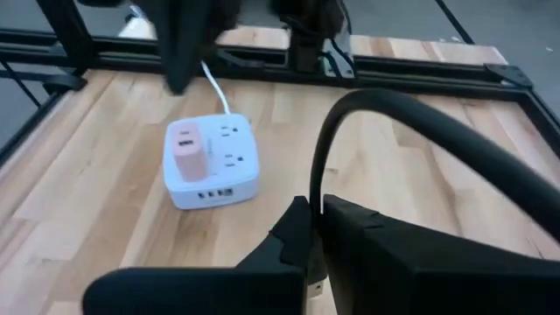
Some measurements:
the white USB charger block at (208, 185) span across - 10 cm
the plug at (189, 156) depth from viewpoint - 26 cm
